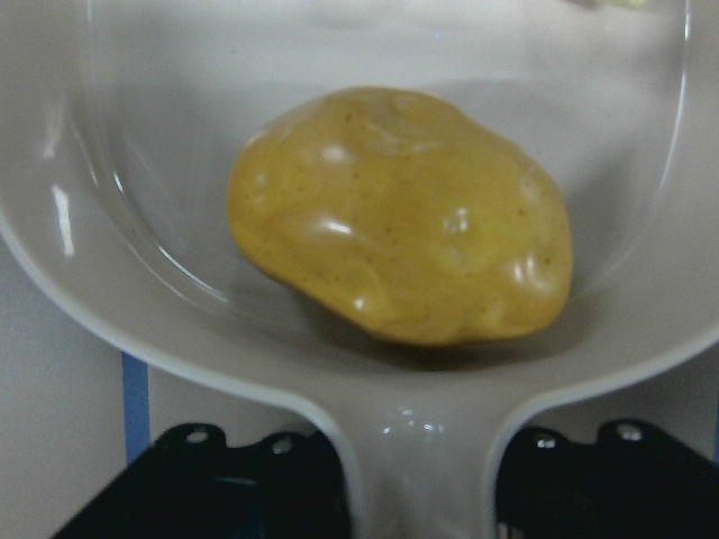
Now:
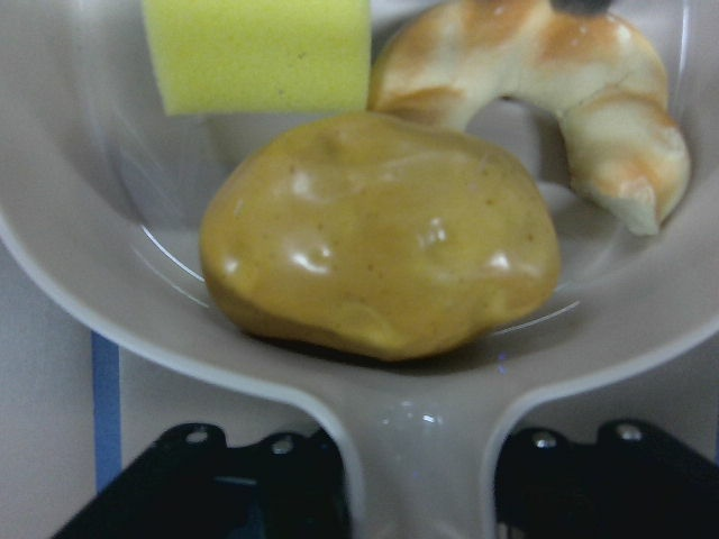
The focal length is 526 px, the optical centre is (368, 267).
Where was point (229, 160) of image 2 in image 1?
hidden
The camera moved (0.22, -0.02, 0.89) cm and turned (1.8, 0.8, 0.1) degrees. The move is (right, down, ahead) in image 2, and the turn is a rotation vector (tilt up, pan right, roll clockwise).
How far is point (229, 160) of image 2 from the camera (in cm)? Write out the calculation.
Same point in image 1: hidden, so can't triangulate
Depth by eye ≈ 18.0 cm
